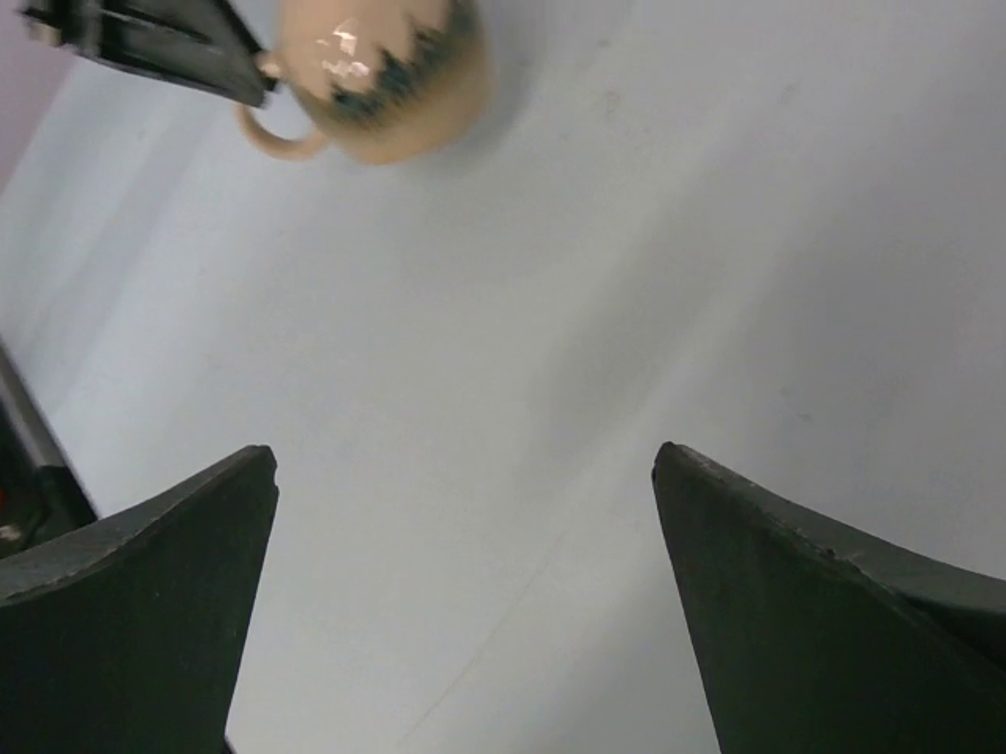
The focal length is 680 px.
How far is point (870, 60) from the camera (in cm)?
29.5
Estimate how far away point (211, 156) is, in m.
0.521
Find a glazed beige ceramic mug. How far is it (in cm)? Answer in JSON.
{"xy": [381, 62], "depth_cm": 30.2}
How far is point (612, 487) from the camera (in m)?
0.317
